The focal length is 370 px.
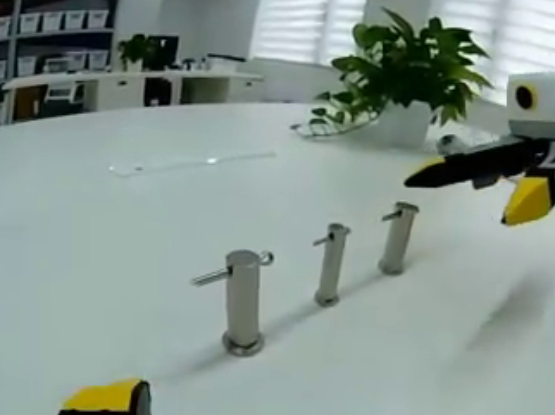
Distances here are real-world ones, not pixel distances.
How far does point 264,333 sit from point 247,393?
0.054 meters

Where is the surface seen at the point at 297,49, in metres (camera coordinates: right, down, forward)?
(0.147, -1.615, 3.499)

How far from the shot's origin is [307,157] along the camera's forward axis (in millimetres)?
673

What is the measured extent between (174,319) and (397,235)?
0.647 feet

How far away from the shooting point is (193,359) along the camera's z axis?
8.23 inches

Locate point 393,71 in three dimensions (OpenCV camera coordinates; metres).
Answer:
(0.268, -0.333, 0.810)

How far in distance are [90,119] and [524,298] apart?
975 millimetres

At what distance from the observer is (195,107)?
1101 mm

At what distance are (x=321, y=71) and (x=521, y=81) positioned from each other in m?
3.244

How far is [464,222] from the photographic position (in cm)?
45.9

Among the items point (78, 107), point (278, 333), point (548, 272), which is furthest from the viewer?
point (78, 107)

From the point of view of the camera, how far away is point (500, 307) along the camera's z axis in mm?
277

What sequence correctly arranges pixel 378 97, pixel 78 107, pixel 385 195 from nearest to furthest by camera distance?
pixel 385 195 < pixel 378 97 < pixel 78 107

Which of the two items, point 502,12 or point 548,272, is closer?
point 548,272

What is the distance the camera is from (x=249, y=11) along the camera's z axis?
4.026 meters

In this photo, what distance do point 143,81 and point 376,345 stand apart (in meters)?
2.850

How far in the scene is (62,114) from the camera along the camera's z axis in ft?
11.881

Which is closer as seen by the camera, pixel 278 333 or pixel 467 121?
pixel 278 333

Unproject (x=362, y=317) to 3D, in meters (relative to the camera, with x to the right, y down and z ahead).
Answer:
(0.062, 0.083, 0.260)

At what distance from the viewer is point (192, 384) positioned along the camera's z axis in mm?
190

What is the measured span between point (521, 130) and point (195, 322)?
0.331m

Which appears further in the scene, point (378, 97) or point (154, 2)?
point (154, 2)

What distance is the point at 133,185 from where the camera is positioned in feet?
1.510
